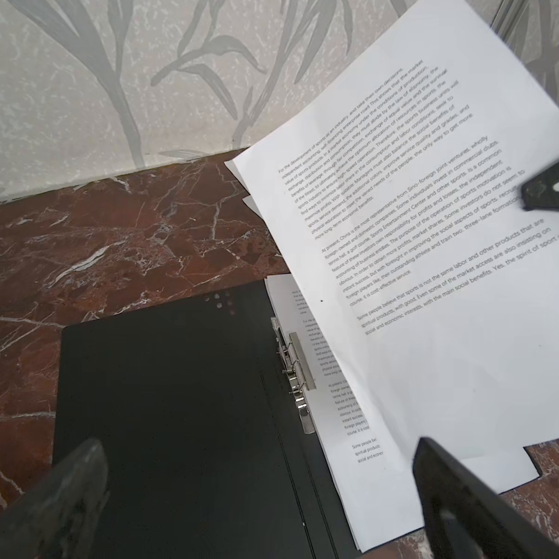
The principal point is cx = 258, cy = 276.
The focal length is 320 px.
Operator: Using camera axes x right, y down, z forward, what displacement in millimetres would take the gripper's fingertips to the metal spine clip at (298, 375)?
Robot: (49, 58, 283)
